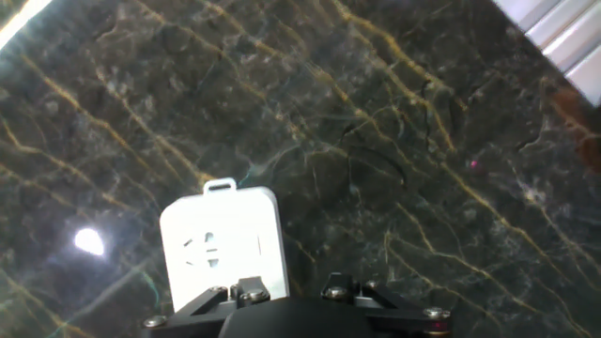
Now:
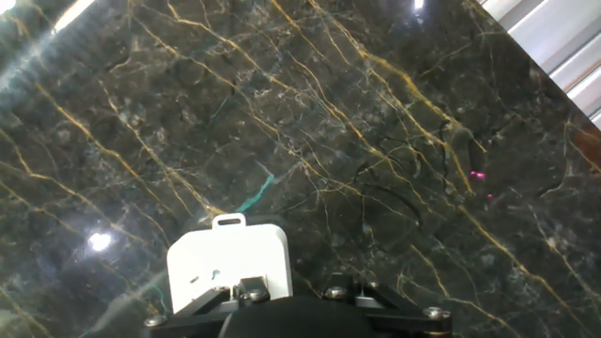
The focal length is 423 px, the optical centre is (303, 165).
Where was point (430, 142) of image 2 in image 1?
[413, 102]
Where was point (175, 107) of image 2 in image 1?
[162, 74]
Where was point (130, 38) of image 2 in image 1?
[116, 5]
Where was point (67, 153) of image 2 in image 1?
[56, 125]
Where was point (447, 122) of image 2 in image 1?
[428, 82]
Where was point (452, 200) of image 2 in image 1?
[434, 158]
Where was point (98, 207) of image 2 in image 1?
[89, 177]
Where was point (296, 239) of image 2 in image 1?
[286, 202]
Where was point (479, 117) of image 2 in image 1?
[460, 75]
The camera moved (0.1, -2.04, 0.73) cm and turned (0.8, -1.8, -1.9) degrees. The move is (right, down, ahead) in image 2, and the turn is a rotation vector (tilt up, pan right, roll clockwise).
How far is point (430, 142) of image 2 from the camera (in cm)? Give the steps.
Match in image 1: (413, 102)
Lens distortion: small
With the camera's turn undone = (413, 102) rotated by (-0.8, 1.8, 1.9) degrees = (429, 111)
Parallax in y = 111 - 142 = -31 px
Pixels from centre = 111 - 165 = -54 px
Depth = (focal length · move down - pixels from centre · move ahead) / parallax = (423 · (-2.04) - (-54) · 0.73) / (-31) = (-862.92 - (-39.42)) / (-31) = -823.5 / (-31) = 26.6 cm
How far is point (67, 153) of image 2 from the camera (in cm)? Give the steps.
Match in image 1: (56, 125)
Lens distortion: small
With the camera's turn undone = (56, 125) rotated by (-0.8, 1.8, 1.9) degrees = (75, 124)
Parallax in y = 124 - 153 = -29 px
Pixels from centre = 124 - 165 = -41 px
Depth = (focal length · move down - pixels from centre · move ahead) / parallax = (423 · (-2.04) - (-41) · 0.73) / (-29) = (-862.92 - (-29.93)) / (-29) = -832.99 / (-29) = 28.7 cm
